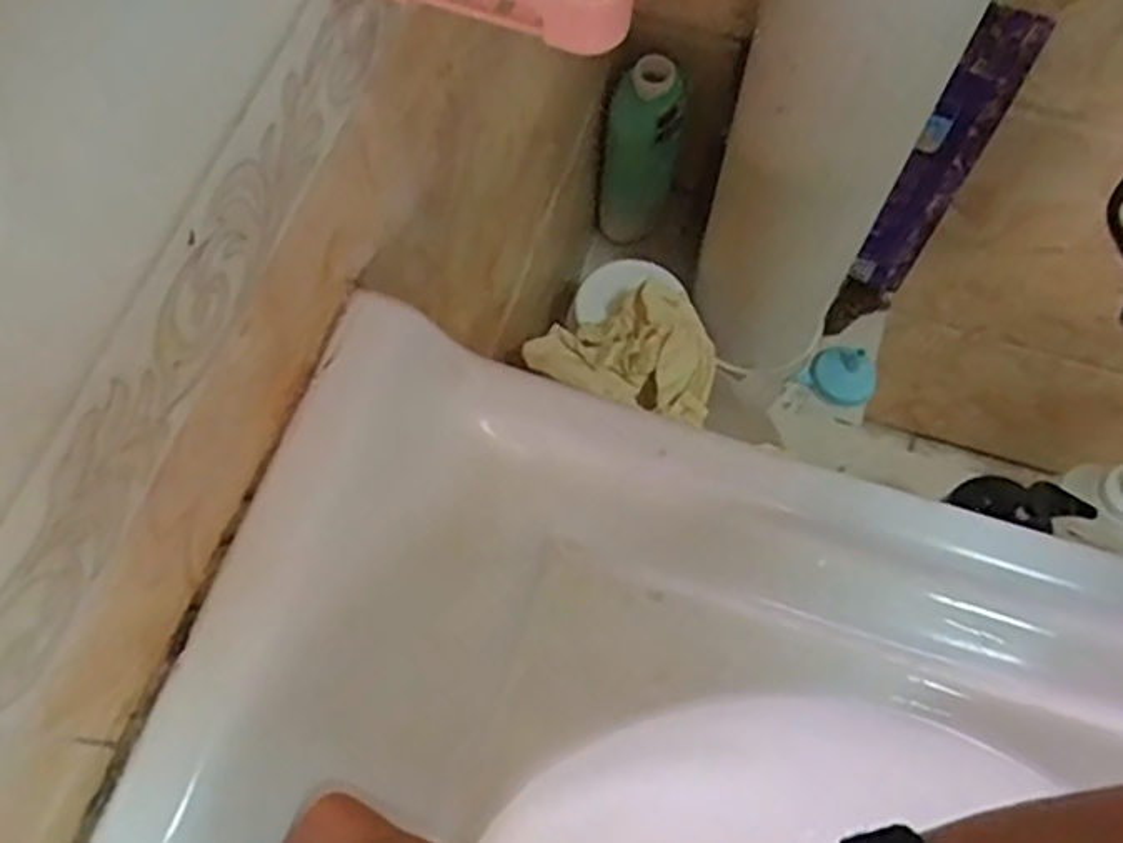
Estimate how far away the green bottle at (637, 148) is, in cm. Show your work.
Endpoints: (656, 53), (622, 244)
Physical size: about 16.3 cm
Size in the image = sqrt((656 - 622)^2 + (244 - 53)^2) = 194 px
Focal length: about 950 px
Distance from the camera = focal length * physical size / size in the image = 950 * 16.3 / 194 = 79.8 cm
